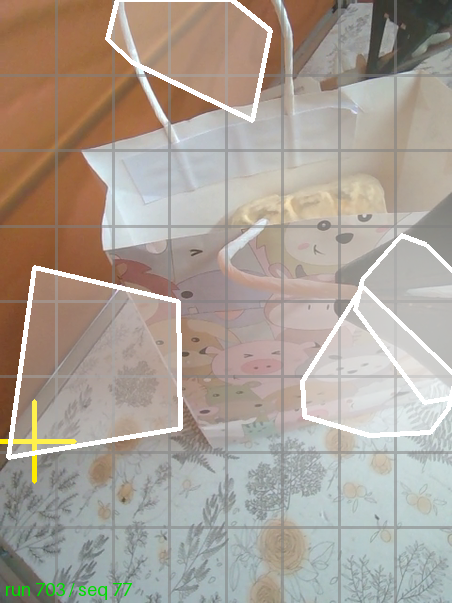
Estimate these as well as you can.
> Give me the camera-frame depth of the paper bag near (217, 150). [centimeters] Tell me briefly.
Maybe 22.0 centimeters.
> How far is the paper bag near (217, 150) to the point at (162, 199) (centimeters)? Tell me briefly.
Just about 4.5 centimeters.
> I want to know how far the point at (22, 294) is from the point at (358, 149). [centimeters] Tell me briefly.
Approximately 38.4 centimeters.
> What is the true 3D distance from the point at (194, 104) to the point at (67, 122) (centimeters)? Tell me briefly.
Approximately 23.4 centimeters.
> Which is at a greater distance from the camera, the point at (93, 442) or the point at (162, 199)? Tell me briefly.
The point at (93, 442), by depth.
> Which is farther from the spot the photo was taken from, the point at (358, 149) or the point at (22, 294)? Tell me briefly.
The more distant is the point at (22, 294).
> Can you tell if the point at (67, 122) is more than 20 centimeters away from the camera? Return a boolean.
True
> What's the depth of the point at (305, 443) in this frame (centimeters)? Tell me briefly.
I'd estimate 36.2 centimeters.
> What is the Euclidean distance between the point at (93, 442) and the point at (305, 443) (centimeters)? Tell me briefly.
Roughly 23.4 centimeters in a straight line.
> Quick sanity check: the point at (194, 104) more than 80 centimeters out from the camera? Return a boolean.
False
